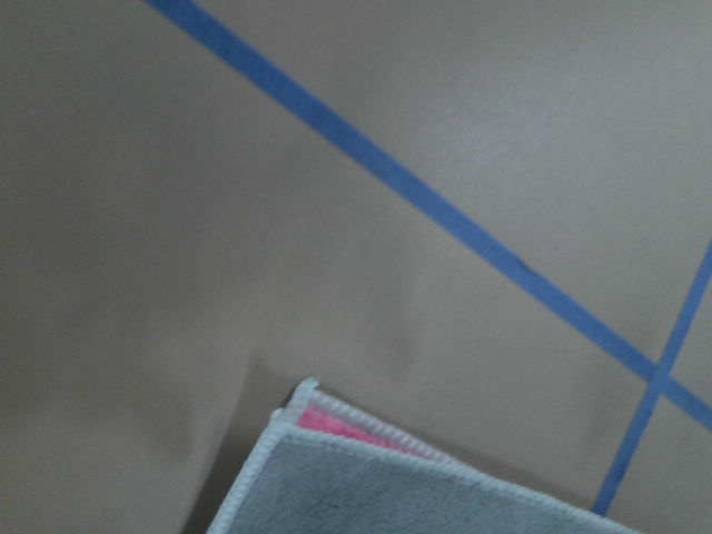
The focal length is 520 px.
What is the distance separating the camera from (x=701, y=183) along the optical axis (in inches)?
10.28

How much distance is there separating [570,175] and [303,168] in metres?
0.123

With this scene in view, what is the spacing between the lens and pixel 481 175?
0.218 meters

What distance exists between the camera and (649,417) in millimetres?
252

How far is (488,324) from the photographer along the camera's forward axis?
220 millimetres

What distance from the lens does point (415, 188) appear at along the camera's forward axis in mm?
207

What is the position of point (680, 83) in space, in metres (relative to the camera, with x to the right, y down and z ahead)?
(0.161, -0.092, 0.255)

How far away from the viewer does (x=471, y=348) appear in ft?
0.714

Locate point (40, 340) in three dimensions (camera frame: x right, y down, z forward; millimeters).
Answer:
(-100, 23, 164)

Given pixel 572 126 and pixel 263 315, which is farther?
pixel 572 126

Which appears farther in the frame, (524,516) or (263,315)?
(524,516)

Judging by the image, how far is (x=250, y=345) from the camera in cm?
18.7

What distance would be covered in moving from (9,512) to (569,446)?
220 millimetres

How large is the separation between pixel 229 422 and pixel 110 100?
11.7cm

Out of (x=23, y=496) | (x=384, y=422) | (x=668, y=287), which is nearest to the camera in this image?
(x=23, y=496)

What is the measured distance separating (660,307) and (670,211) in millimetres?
48

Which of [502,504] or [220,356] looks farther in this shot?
[502,504]

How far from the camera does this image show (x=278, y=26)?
187 millimetres

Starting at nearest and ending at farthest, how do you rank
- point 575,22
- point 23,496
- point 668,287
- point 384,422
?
point 23,496
point 384,422
point 575,22
point 668,287

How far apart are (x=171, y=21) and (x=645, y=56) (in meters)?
0.215

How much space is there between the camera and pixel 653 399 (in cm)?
25.3

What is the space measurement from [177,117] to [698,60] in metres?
0.253

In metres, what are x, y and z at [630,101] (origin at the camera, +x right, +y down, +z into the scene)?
(0.130, -0.079, 0.244)
